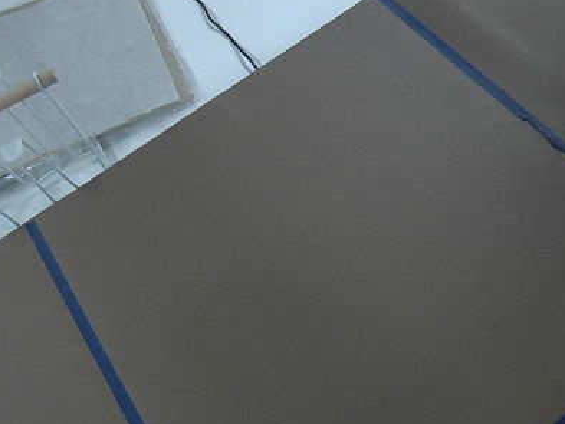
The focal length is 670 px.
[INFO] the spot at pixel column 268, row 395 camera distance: 50.1 cm
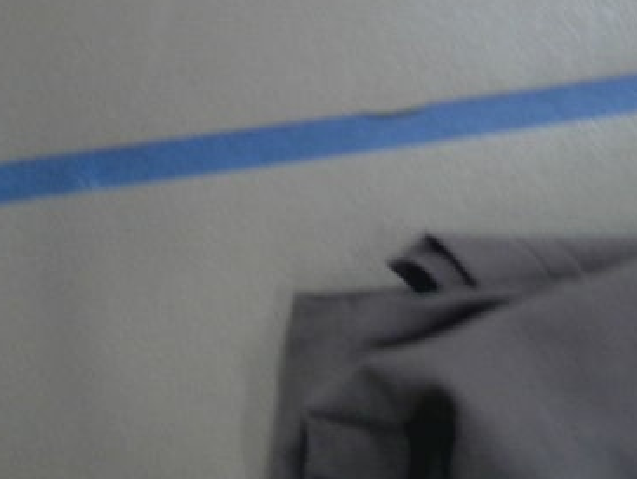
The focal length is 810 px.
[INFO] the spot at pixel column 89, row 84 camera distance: 19.9 cm
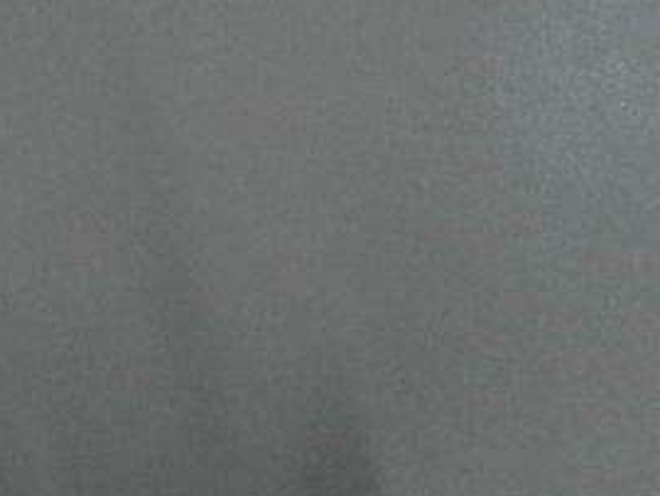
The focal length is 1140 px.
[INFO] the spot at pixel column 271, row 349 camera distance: 21.8 cm
